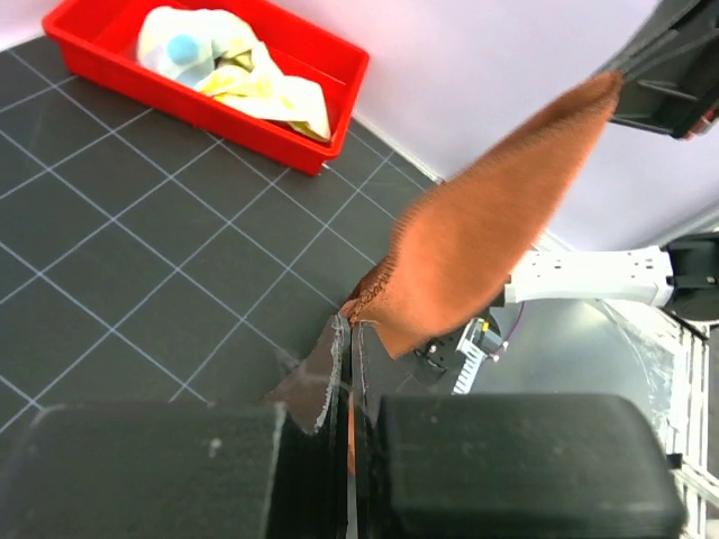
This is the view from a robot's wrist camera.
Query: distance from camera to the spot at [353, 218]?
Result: Approx. 73.6 centimetres
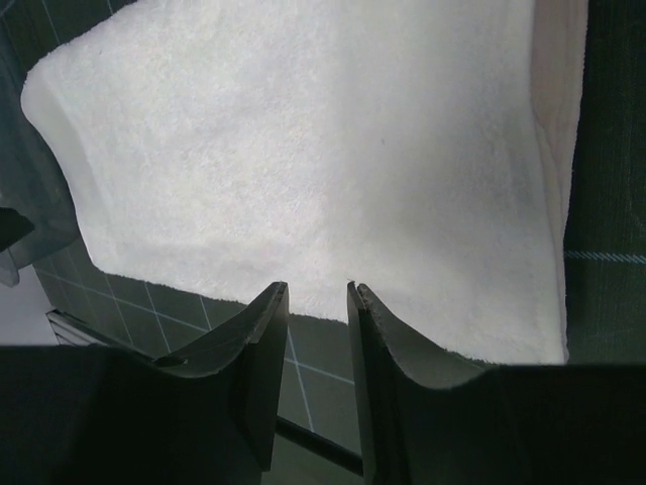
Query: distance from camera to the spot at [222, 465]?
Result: Approx. 6.8 centimetres
